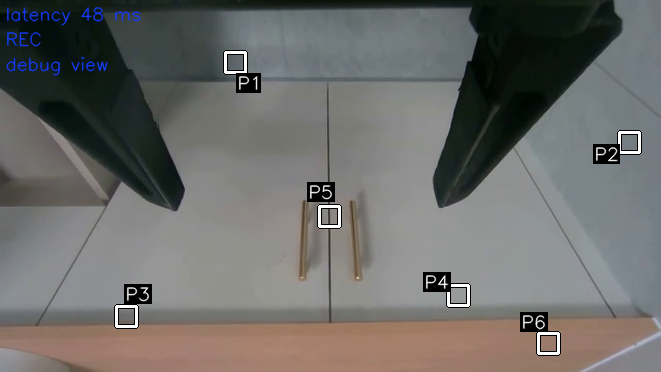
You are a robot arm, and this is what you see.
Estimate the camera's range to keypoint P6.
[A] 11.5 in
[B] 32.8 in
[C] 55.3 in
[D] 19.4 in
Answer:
[D]
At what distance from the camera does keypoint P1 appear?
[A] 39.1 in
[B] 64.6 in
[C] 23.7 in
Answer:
[A]
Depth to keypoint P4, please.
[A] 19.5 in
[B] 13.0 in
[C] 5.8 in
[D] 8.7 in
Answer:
[A]
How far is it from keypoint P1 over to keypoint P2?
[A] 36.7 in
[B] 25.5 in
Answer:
[A]
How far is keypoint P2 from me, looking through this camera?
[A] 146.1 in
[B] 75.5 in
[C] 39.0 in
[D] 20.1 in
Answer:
[D]
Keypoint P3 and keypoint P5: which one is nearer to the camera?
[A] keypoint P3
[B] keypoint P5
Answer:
[A]
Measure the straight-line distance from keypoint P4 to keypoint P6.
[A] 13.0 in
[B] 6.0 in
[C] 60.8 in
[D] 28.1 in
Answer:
[B]
